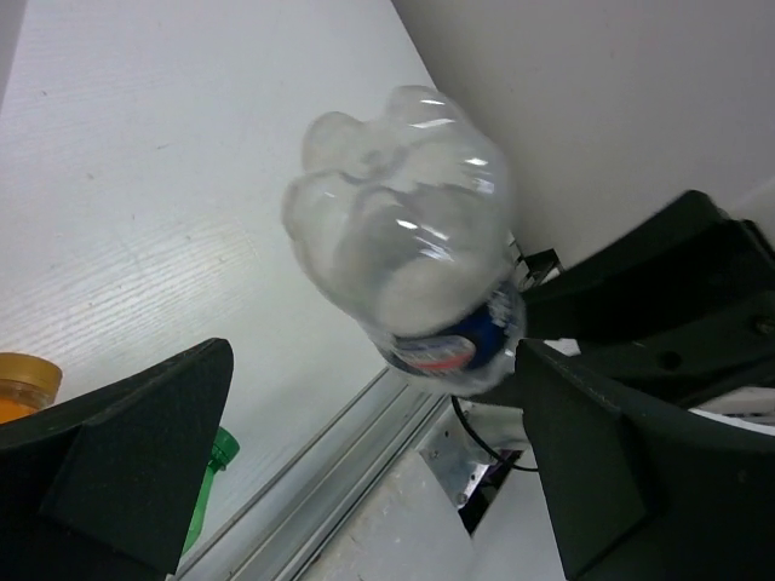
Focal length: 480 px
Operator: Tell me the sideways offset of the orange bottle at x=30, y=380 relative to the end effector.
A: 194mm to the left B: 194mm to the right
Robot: A
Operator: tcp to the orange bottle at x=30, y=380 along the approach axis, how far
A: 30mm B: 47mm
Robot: B
